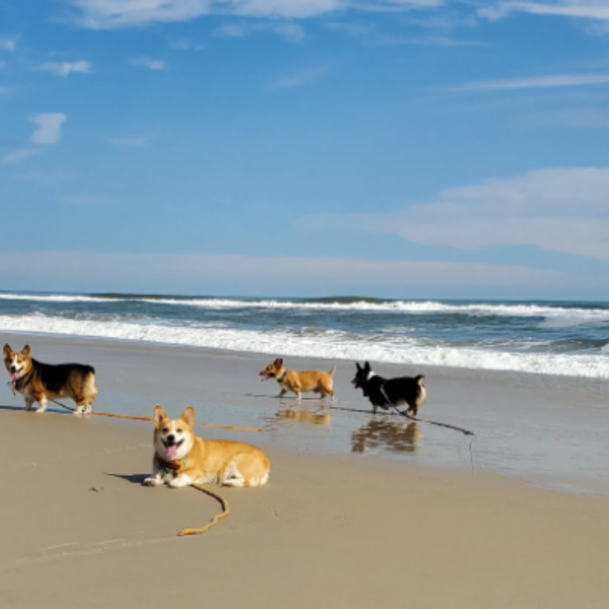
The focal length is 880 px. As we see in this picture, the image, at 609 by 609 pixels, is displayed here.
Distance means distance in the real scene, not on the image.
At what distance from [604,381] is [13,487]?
33.7 feet

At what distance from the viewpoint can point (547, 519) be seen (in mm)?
5193

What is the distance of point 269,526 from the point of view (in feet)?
15.9

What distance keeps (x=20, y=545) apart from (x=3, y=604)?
0.84 meters

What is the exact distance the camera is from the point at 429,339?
22349 millimetres

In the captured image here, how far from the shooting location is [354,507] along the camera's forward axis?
5352mm

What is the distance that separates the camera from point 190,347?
19.9m

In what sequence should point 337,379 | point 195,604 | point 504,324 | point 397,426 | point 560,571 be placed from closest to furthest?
point 195,604, point 560,571, point 397,426, point 337,379, point 504,324

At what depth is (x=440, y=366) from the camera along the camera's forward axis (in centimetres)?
1606

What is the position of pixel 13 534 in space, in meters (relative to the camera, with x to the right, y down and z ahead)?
(-1.48, 1.17, 4.36)

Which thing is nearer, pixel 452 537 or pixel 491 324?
pixel 452 537

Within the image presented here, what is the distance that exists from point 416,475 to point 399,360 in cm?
1057

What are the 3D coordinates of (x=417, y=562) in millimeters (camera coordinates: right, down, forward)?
(549, 1250, 4236)

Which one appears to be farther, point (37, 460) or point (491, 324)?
point (491, 324)

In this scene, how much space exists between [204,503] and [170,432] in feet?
1.76

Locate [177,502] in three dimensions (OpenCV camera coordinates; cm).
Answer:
(-79, 123, 539)

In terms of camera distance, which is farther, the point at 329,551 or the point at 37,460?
the point at 37,460

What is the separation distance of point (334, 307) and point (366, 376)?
1496 inches

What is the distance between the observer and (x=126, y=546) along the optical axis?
14.2 ft

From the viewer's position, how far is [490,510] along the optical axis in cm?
539

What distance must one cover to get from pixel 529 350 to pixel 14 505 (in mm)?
15855

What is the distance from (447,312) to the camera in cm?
3901

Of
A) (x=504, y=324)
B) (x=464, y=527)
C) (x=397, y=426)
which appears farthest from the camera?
(x=504, y=324)
